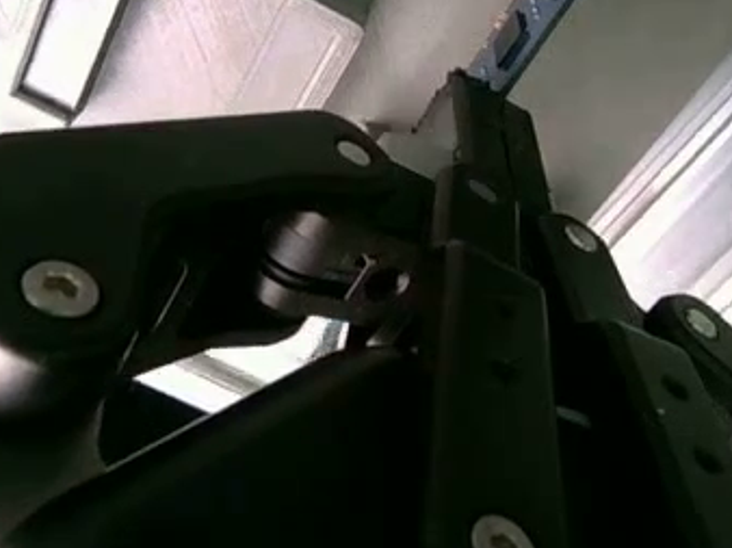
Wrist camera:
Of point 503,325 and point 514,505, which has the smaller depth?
point 514,505
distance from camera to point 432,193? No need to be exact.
approximately 12 cm
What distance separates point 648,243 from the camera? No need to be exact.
approximately 22 cm
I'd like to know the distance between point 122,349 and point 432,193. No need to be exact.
approximately 6 cm
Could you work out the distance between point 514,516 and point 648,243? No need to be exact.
approximately 16 cm
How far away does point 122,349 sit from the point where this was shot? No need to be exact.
approximately 8 cm
